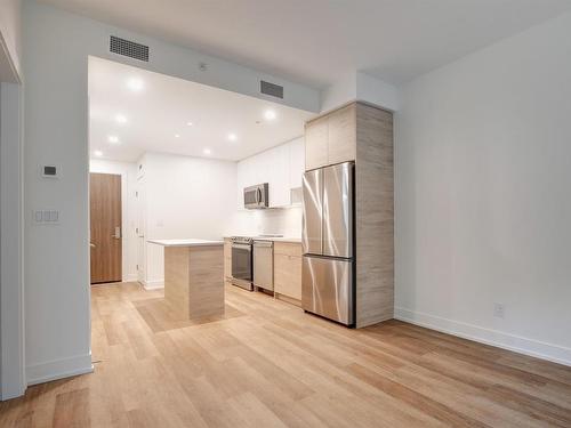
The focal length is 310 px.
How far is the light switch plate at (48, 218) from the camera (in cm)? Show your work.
Edge pixels: (33, 216), (60, 216)
True size ≈ 20.2 cm
Apparent size = 60 − 33 = 27 px
Depth = focal length × true size ÷ apparent size = 310 × 20.2 ÷ 27 = 231.9 cm
